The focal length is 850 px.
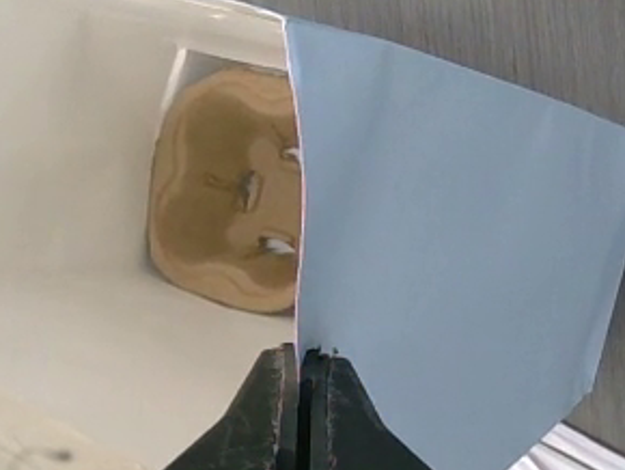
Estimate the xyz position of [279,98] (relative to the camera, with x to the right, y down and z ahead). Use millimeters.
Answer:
(-14, -58, 363)

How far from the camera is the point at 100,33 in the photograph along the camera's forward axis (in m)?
0.340

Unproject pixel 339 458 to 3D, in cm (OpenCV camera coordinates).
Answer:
(0.3, 2.5, 9.4)

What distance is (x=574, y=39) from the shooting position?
40.3 cm

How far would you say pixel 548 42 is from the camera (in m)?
0.407

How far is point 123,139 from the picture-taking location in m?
0.369

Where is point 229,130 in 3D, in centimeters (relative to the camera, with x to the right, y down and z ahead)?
(-3.6, -4.5, 37.3)

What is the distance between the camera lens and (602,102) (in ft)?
1.309

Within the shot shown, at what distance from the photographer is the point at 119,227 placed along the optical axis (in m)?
0.381

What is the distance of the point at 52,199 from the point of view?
1.163ft

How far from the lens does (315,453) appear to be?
0.097 metres

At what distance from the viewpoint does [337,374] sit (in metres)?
0.129
